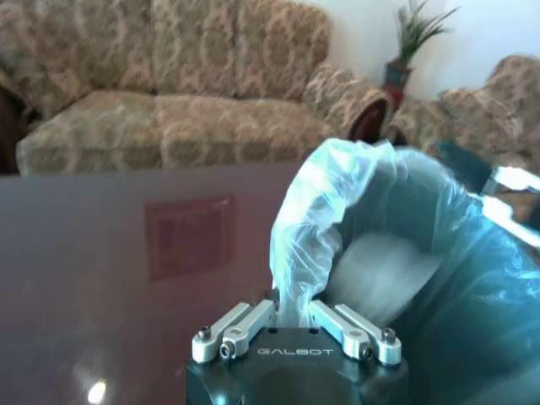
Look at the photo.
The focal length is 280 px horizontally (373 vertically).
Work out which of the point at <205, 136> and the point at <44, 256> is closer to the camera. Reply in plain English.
The point at <44, 256> is nearer.
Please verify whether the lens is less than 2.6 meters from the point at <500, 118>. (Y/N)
Y.
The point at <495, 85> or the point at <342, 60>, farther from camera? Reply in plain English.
The point at <342, 60>, I'd say.
